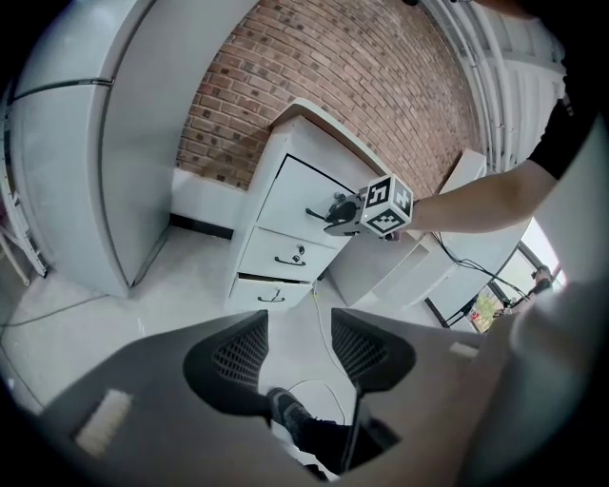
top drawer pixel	x=290, y=194
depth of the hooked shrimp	not in frame
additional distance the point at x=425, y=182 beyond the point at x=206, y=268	48 cm
